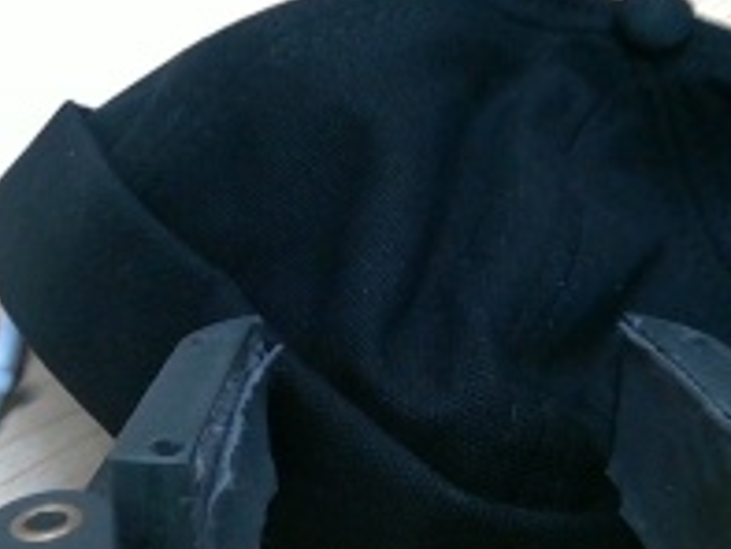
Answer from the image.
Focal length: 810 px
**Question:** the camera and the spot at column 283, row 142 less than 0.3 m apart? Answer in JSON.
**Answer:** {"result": true}

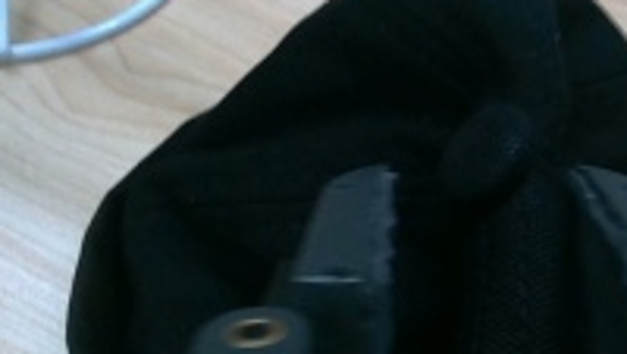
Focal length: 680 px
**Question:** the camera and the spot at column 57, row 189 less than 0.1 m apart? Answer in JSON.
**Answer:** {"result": false}

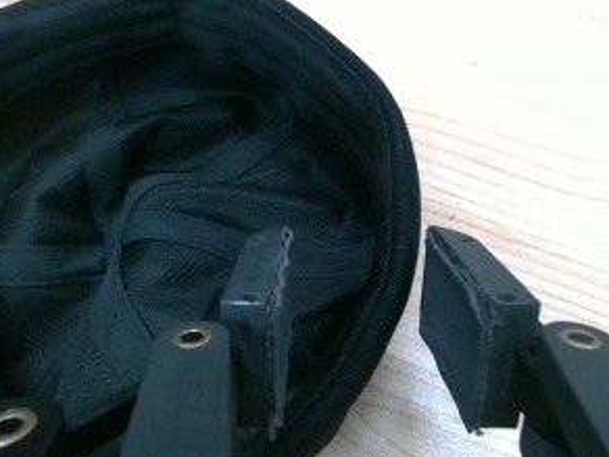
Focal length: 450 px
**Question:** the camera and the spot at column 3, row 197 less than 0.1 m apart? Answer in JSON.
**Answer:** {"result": false}

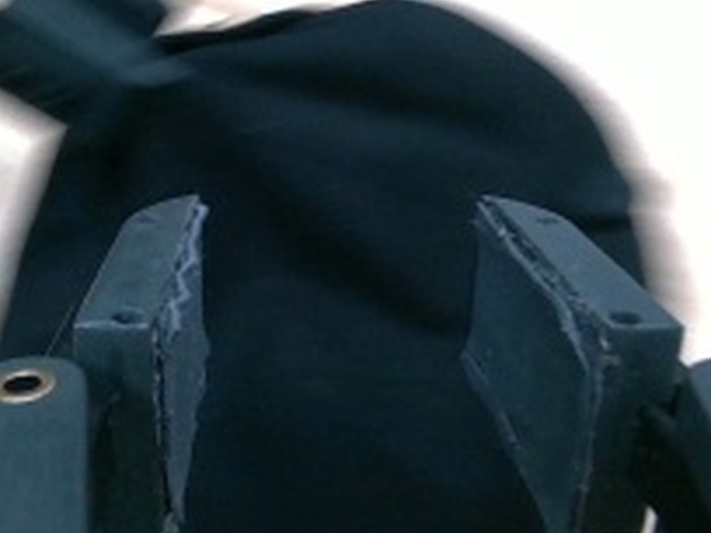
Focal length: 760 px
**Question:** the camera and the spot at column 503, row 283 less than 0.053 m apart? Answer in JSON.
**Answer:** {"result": false}

